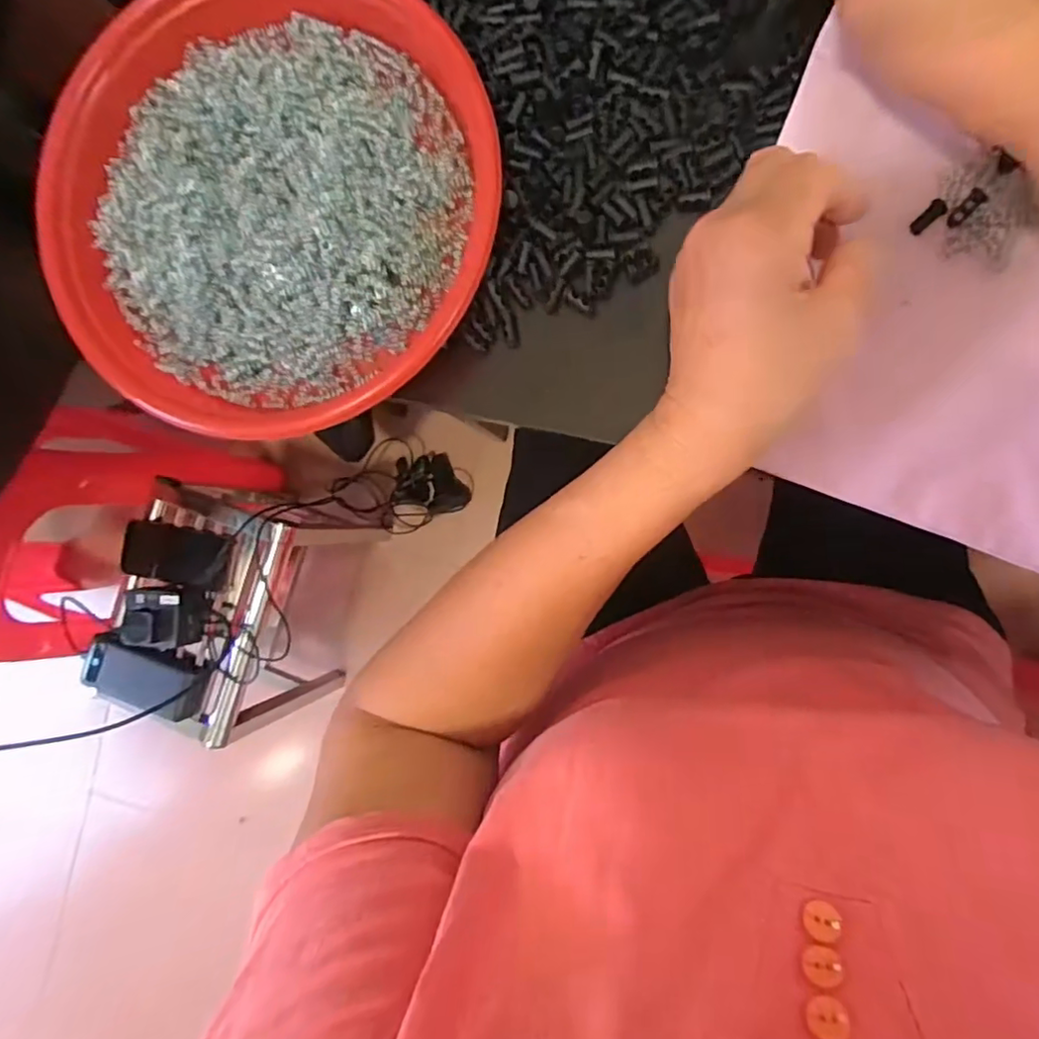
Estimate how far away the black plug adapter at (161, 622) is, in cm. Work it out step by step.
Edge pixels: (118, 619), (207, 619)
Actual span ~ 11.6 cm
Span in pixels = 207 - 118 = 89 px
Focal length ~ 590 px
Distance from the camera = focal length * actual span / span in pixels = 590 * 11.6 / 89 = 76.9 cm
